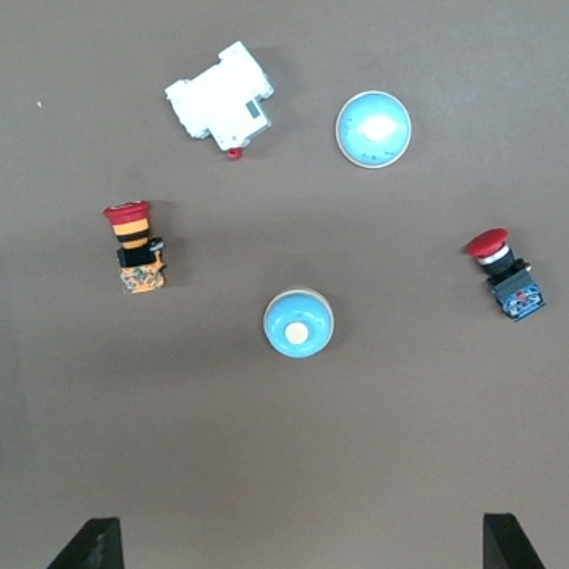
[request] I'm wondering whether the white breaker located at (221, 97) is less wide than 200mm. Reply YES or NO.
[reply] YES
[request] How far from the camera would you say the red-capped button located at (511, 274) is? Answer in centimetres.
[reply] 53.5cm
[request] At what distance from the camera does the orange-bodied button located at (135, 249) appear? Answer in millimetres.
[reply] 532mm
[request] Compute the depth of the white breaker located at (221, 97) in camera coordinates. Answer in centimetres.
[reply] 49.5cm
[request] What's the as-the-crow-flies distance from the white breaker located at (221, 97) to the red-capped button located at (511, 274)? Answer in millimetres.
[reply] 286mm
